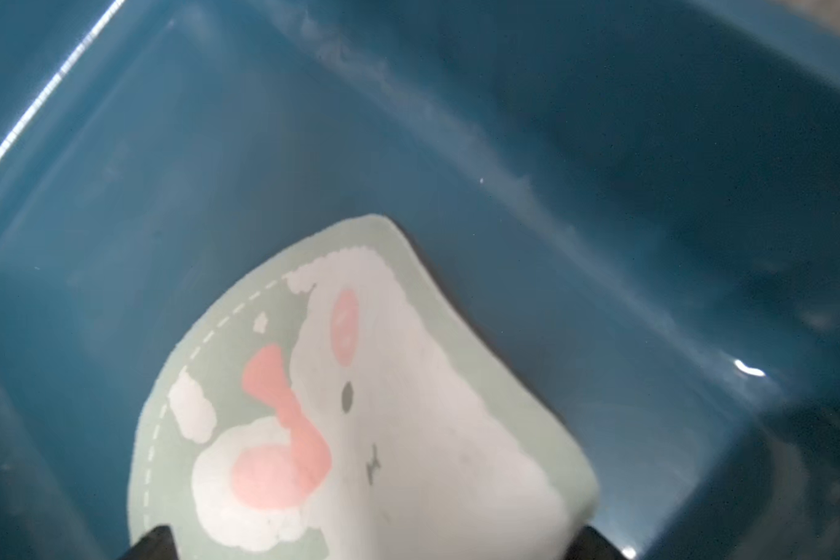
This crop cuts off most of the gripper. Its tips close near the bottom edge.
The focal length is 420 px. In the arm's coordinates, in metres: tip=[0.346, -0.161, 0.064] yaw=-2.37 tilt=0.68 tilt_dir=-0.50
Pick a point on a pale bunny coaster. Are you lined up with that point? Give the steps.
Pale bunny coaster: pixel (287, 460)
Spot straight below the gripper: (408, 506)
Offset right in the image ≈ -0.036 m
Offset up in the image ≈ 0.015 m
Image right, in the arm's axes = (cos(yaw), sin(yaw)) = (cos(-2.37), sin(-2.37)) = (-0.717, -0.697)
Image up, in the arm's axes = (-sin(yaw), cos(yaw)) = (0.697, -0.717)
Move = offset right · image right + offset up · image up = -0.036 · (-0.717, -0.697) + 0.015 · (0.697, -0.717) = (0.036, 0.014) m
Target = tip + move = (0.346, -0.161) + (0.036, 0.014) = (0.382, -0.147) m
Distance to move = √(0.036² + 0.014²) = 0.039 m
Lined up (within 0.02 m)? 0.039 ≥ 0.02, so no
